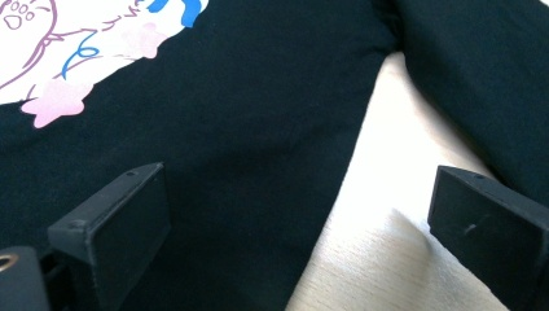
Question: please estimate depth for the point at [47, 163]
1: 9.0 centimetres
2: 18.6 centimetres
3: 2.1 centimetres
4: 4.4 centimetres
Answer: 1

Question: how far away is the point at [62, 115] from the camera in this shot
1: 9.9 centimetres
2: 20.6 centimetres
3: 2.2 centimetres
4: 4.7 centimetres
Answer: 1

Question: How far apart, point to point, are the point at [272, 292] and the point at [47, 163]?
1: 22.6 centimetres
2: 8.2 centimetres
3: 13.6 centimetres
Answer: 2

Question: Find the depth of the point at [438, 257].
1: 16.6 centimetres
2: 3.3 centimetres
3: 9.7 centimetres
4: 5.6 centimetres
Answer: 3

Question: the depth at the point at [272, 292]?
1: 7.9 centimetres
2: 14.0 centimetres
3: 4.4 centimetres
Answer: 1

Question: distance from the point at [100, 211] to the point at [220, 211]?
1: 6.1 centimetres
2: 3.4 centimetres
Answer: 2

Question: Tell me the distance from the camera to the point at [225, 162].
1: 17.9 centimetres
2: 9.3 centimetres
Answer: 2

